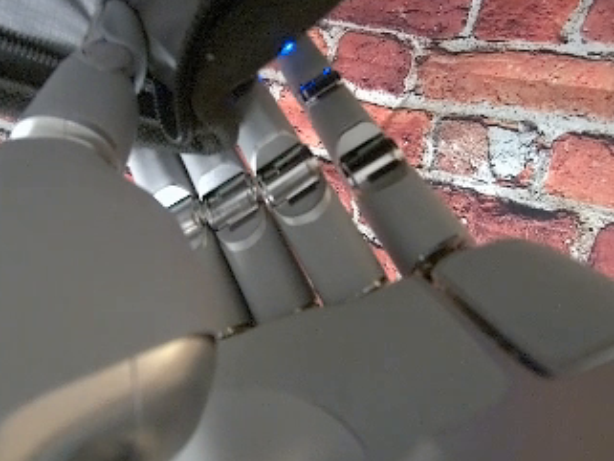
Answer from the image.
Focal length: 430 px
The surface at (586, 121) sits 43.5 centimeters from the camera.
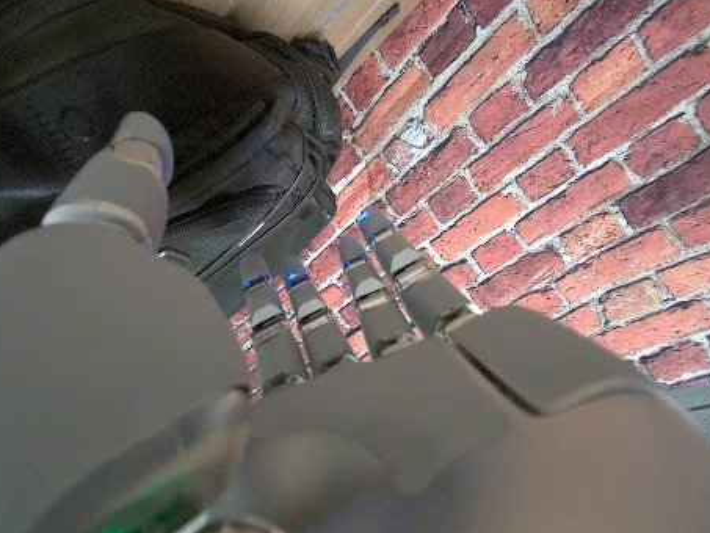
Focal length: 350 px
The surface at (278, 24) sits 35.8 centimeters from the camera.
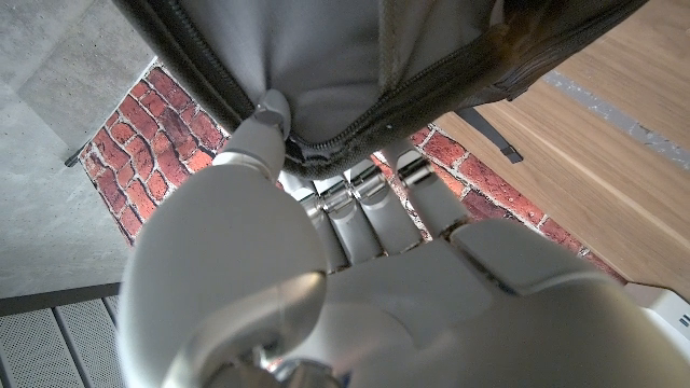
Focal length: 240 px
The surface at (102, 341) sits 114.4 centimeters from the camera.
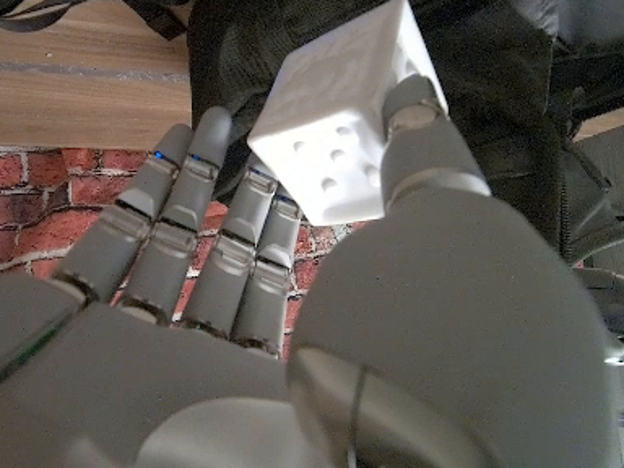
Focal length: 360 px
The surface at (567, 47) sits 37.9 centimeters from the camera.
